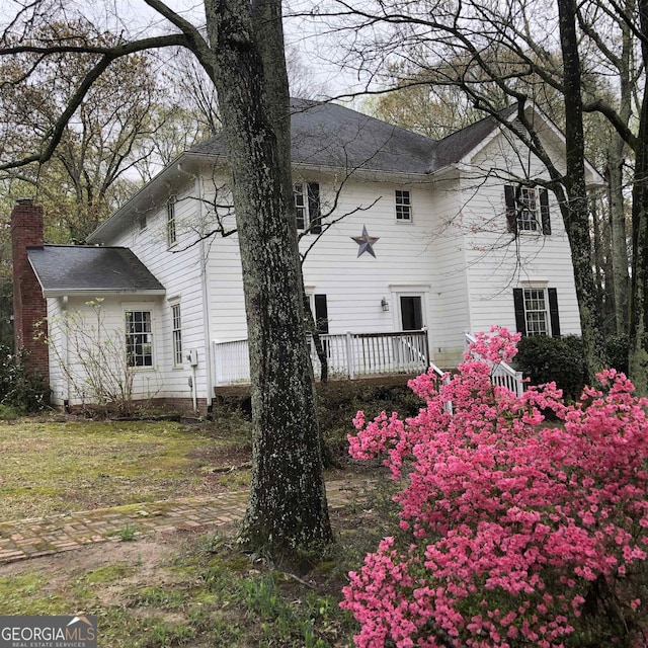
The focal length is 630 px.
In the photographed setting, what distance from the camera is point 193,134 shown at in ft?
87.6

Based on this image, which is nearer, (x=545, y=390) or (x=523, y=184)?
(x=545, y=390)

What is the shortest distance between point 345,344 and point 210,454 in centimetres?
431

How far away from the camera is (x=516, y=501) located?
244cm

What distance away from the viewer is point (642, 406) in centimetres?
269

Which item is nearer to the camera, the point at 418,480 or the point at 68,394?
the point at 418,480

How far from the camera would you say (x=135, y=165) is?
27719mm

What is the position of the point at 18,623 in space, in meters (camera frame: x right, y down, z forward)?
(-1.61, 1.58, 3.32)

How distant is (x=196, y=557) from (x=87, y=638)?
1.20 metres

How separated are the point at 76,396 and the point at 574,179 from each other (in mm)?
13040

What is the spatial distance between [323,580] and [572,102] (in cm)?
587

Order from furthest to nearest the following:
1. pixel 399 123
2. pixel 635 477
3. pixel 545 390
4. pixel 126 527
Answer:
pixel 399 123 → pixel 126 527 → pixel 545 390 → pixel 635 477

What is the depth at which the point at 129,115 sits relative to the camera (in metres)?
24.6

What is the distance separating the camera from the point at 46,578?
13.2 ft

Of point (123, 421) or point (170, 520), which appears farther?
point (123, 421)

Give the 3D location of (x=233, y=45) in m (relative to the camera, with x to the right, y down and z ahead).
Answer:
(-0.66, -2.02, 4.55)

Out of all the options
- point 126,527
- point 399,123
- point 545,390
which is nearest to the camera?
point 545,390

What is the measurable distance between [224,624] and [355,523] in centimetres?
191

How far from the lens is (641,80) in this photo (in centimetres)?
1324

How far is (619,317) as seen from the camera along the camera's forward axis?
16328mm

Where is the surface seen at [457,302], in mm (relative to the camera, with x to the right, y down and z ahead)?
(3390, -554, 15992)

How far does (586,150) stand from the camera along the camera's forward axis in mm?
19344

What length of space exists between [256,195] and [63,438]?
30.3ft
